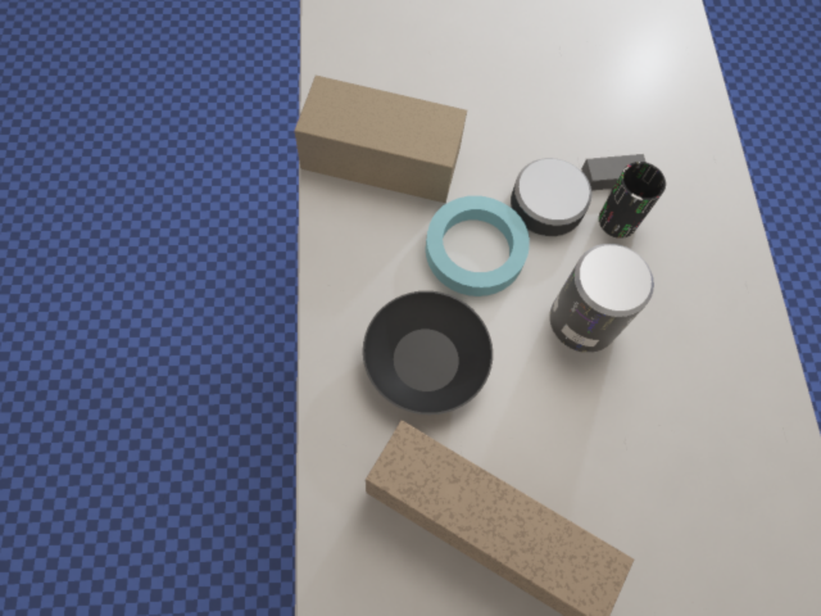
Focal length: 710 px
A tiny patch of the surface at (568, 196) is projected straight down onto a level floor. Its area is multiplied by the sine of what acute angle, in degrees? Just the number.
90
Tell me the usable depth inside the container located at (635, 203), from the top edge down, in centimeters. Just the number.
8.1
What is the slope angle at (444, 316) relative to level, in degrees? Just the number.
43
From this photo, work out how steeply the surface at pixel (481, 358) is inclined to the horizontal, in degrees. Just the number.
47
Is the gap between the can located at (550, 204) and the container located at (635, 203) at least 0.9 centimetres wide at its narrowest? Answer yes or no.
Yes.
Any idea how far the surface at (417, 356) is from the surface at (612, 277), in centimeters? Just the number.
20.7
